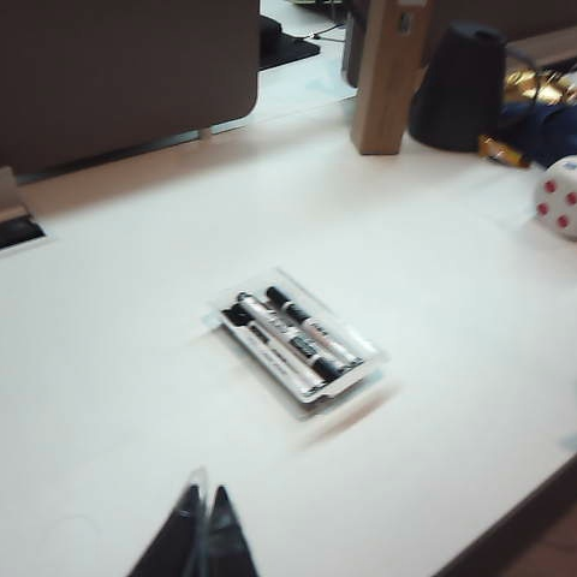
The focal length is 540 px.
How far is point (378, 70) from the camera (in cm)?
80.1
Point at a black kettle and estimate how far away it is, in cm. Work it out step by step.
Position in the image: (457, 102)
Edge pixels: (427, 68), (501, 110)
Span in pixels = sqrt((501 - 427)^2 + (110 - 68)^2) = 85 px
Physical span ≈ 13.3 cm
Depth = focal length * physical span / span in pixels = 540 * 13.3 / 85 = 84.5 cm
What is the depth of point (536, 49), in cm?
125.6
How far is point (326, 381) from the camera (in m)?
0.505
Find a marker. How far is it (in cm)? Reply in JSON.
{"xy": [278, 297], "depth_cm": 59.5}
